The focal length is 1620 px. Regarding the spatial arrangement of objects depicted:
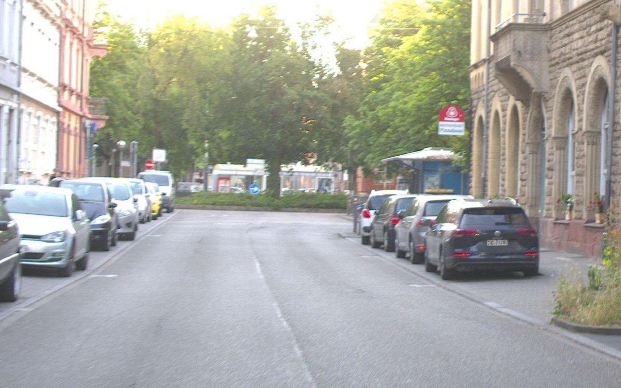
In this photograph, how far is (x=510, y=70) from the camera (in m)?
41.2

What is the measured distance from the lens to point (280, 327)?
1728 cm

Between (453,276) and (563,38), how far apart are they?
10913mm

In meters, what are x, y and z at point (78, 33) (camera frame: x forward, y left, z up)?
(71.38, 10.15, 6.97)

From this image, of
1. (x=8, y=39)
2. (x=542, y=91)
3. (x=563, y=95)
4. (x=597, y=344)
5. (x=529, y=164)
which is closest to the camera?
(x=597, y=344)

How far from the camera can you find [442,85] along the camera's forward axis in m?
68.1

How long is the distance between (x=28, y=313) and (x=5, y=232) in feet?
3.09

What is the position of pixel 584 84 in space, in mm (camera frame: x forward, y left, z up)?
(36485, -6186, 2451)

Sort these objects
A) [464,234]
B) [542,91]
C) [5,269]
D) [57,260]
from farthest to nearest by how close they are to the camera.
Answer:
1. [542,91]
2. [464,234]
3. [57,260]
4. [5,269]

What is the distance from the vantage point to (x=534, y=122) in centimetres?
4413

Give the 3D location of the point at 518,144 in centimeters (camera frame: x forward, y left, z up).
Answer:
(4489, -579, 138)

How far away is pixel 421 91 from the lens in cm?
7857

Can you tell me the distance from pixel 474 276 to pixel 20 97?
88.8 ft

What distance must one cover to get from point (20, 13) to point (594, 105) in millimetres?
23994

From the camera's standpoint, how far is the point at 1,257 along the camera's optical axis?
17.9 m

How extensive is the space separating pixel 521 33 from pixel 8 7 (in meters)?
18.3

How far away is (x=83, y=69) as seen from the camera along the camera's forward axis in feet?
241

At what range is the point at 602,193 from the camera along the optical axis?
113ft

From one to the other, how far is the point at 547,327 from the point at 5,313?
6245 millimetres

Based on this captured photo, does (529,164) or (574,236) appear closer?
(574,236)

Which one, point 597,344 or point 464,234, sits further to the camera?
point 464,234

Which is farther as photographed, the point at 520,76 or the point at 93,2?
the point at 93,2

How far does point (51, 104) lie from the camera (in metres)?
61.9
